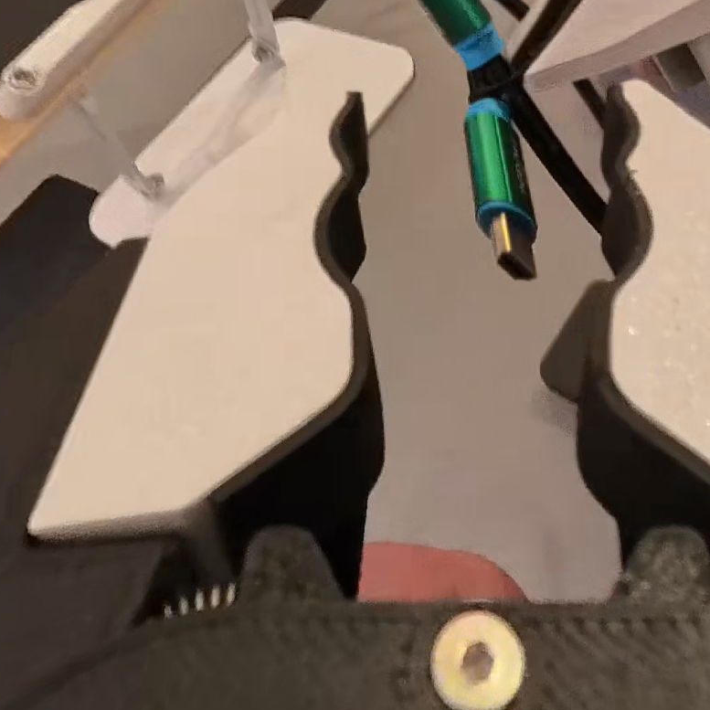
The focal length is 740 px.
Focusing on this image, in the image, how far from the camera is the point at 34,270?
1.868ft

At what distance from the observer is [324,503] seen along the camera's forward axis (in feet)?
0.262

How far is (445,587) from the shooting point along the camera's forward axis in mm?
336

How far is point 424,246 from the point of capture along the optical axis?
17.22 inches

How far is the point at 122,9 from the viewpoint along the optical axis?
36.1cm

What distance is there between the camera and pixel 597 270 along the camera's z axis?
15.07 inches

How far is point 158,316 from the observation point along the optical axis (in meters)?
0.087

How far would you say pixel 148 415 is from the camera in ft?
0.256

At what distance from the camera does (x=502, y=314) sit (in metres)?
0.398

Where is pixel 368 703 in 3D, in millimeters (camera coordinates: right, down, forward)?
(2, 21, 55)
